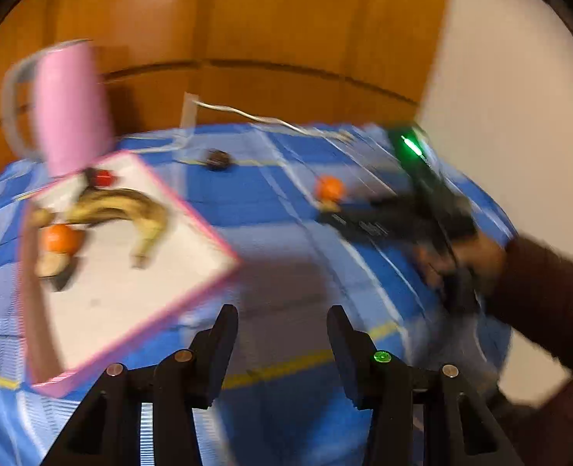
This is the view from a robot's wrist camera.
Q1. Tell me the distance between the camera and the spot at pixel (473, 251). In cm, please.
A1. 16.6cm.

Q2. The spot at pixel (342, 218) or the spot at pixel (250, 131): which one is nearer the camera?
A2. The spot at pixel (342, 218).

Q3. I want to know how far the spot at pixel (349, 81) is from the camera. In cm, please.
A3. 57.0cm.

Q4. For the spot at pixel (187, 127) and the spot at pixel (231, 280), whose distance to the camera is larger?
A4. The spot at pixel (187, 127).

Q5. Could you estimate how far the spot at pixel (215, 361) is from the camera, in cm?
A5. 7.4cm.

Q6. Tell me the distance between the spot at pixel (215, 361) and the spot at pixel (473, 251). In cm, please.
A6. 21.8cm.

